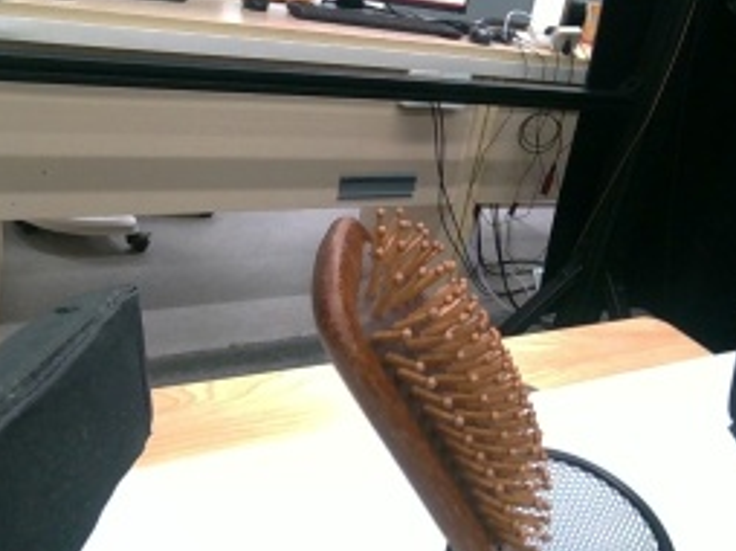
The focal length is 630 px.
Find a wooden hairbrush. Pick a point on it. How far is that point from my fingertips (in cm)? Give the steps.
Where the fingertips would meet: at (428, 311), depth ≈ 11.4 cm
Wooden hairbrush: at (418, 352), depth ≈ 17.6 cm
Forward = object depth − fingertip depth = 17.6 − 11.4 = 6.2 cm
Right of the fingertips ≈ 0.3 cm
Down from the fingertips ≈ 1.6 cm
Distance = √(forward² + right² + down²) = √(6.2² + 0.3² + 1.6²) = 6.4 cm
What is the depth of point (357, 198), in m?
1.576
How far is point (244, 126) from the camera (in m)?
1.361
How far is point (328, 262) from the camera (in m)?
0.177
